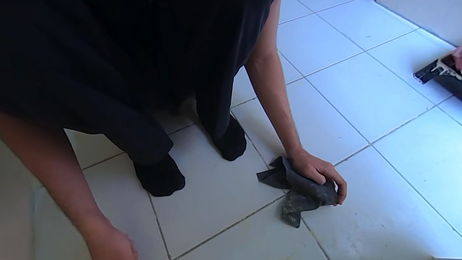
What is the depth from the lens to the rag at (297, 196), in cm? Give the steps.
Edge pixels: (280, 156), (315, 209)
True size across the line of sight ~ 15.3 cm
Size in pixels = sqrt((315 - 280)**2 + (209 - 156)**2) = 64 px
Focal length ~ 200 px
Distance from the camera = focal length * true size / size in pixels = 200 * 15.3 / 64 = 47.8 cm
